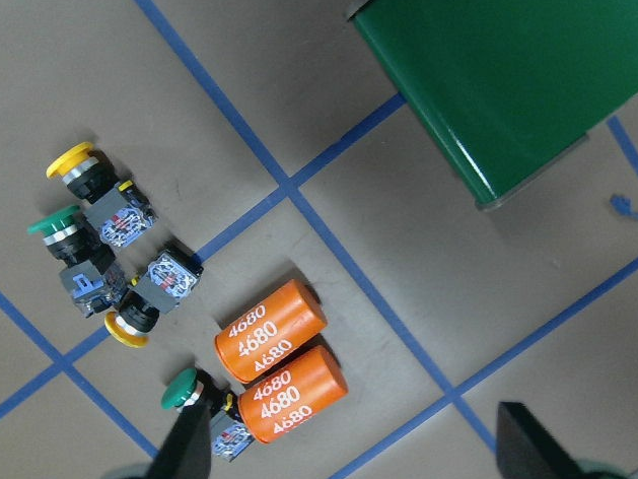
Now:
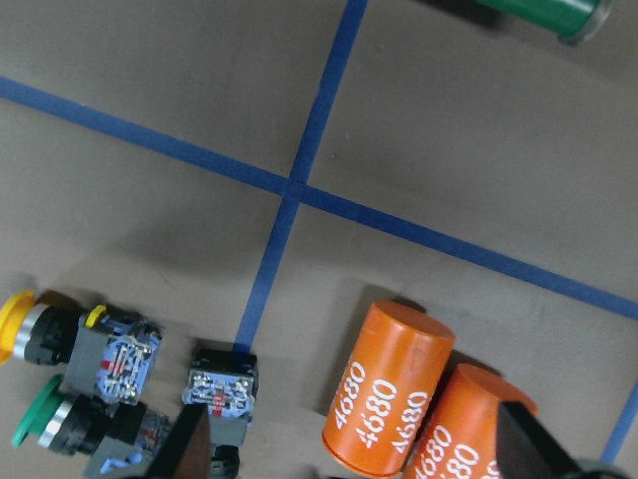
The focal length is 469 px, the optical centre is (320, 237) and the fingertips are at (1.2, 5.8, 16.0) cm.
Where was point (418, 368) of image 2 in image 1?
[296, 328]
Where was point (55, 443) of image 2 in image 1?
[53, 246]
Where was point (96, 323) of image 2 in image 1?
[124, 190]
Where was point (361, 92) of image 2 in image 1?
[361, 157]
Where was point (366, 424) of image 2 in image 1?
[247, 342]
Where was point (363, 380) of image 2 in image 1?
[261, 317]
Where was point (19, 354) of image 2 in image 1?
[66, 181]
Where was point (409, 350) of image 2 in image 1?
[297, 315]
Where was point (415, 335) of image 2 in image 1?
[305, 309]
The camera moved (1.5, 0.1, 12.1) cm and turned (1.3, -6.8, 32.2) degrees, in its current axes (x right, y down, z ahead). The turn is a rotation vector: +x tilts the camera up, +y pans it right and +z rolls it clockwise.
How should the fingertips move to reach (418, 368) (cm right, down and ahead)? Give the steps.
In image 1: (296, 328)
Lens distortion: small
Corrected for the turn = (296, 328) rotated by (-1.3, 6.8, -32.2) degrees = (405, 323)
Disparity in y = 323 - 368 = -45 px
Pixels from centre = 323 - 237 = 86 px
Depth = (focal length * move down - pixels from centre * move ahead) / disparity = (469 * 0.1 - 86 * 12.1) / (-45) = (46.9 - 1040.6) / (-45) = -993.7 / (-45) = 22.1 cm
Right of the camera = (x - centre x) * depth / focal length = (418 - 320) * 22.1 / 469 = 4.6 cm
Down from the camera = (y - centre y) * depth / focal length = (368 - 237) * 22.1 / 469 = 6.2 cm
From the fingertips = (right, down, depth) - fingertips = (4.6, 6.2, 22.1) - (1.2, 5.8, 16.0) = (3.4, 0.4, 6.1) cm
If I closed now, would that point be between the fingertips? no
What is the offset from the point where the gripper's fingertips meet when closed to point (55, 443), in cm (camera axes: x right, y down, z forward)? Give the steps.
In image 1: (53, 246)
Lens distortion: small
Corrected for the turn = (53, 246) rotated by (-1.3, 6.8, -32.2) degrees = (164, 375)
Disparity in x = 164 - 55 = 109 px
Pixels from centre = 164 - 320 = -156 px
Depth = (focal length * move right - pixels from centre * move ahead) / disparity = (469 * 1.5 - (-156) * 12.1) / 109 = (703.5 - (-1887.6)) / 109 = 2591.1 / 109 = 23.8 cm
Right of the camera = (x - centre x) * depth / focal length = (55 - 320) * 23.8 / 469 = -13.4 cm
Down from the camera = (y - centre y) * depth / focal length = (443 - 237) * 23.8 / 469 = 10.5 cm
From the fingertips = (right, down, depth) - fingertips = (-13.4, 10.5, 23.8) - (1.2, 5.8, 16.0) = (-14.6, 4.7, 7.8) cm
If I closed now, would that point be between the fingertips? no
